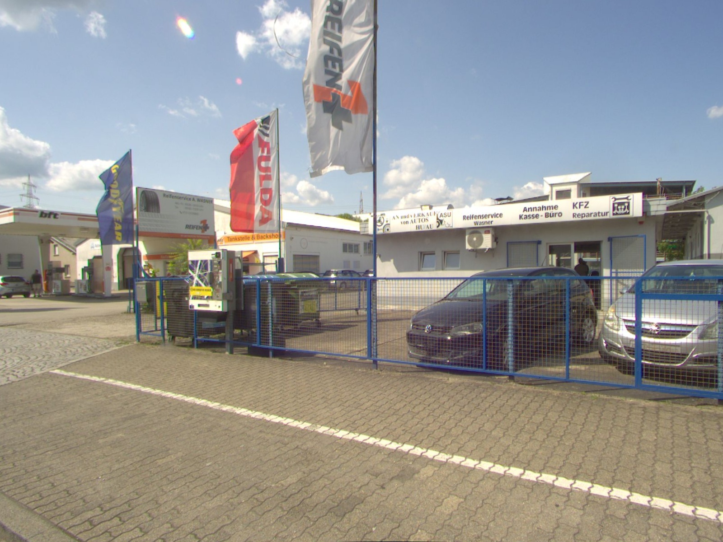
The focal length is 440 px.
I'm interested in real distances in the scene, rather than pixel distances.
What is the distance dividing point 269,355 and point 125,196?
13.2m

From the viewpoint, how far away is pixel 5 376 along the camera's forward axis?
22.7 feet

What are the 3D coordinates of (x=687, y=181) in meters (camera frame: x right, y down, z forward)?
(47.46, -12.60, 61.90)

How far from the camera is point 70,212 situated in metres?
27.3

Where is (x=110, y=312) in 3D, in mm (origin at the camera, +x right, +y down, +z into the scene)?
(-9745, 1562, 17979)

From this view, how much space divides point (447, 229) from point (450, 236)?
73cm

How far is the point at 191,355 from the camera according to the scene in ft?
25.5

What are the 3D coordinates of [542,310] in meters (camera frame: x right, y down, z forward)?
(2.07, 0.43, 4.95)

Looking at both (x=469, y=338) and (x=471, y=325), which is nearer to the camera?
(x=469, y=338)

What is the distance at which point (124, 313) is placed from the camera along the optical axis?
17278 millimetres

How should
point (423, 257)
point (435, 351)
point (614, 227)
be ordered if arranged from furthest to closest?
1. point (423, 257)
2. point (614, 227)
3. point (435, 351)

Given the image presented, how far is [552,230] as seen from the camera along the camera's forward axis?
13.6 metres

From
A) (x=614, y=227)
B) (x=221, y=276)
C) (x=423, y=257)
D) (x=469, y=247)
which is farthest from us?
(x=423, y=257)

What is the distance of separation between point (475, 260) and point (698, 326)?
36.1 feet

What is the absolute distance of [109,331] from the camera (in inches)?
460

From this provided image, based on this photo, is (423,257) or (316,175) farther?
(423,257)

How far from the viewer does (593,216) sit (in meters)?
12.3

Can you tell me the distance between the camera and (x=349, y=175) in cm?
617

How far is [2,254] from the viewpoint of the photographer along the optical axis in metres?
50.8

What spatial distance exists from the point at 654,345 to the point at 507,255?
9.69 m

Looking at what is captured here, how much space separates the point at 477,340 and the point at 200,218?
314 inches

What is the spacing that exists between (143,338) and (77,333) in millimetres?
2116

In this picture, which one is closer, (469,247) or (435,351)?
(435,351)
